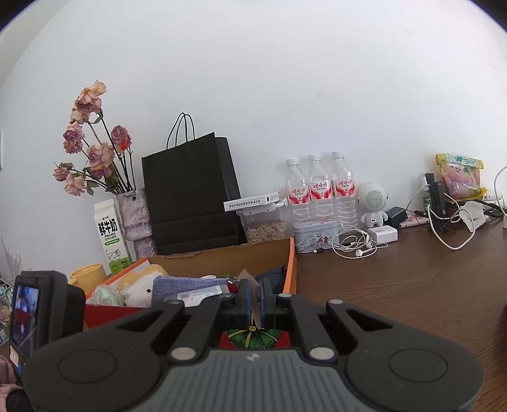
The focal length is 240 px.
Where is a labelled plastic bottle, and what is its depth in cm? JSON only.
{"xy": [321, 183], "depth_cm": 58.9}
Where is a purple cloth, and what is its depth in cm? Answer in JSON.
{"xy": [164, 285], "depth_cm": 27.0}
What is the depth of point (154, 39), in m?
0.616
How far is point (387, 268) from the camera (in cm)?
36.4
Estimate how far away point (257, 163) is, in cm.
65.8
